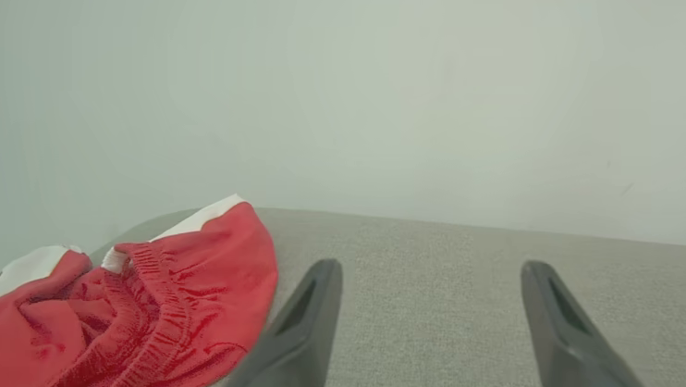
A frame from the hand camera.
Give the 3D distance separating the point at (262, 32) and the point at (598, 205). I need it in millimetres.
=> Straight line: 505mm.
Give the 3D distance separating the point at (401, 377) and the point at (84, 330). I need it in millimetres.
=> Straight line: 186mm.
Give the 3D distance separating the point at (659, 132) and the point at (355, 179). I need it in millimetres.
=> Straight line: 411mm.
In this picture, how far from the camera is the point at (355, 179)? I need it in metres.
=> Depth: 0.648m.
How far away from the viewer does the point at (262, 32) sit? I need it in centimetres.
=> Approximately 60.5cm.
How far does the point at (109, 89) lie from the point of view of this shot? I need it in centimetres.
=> About 68.0cm.
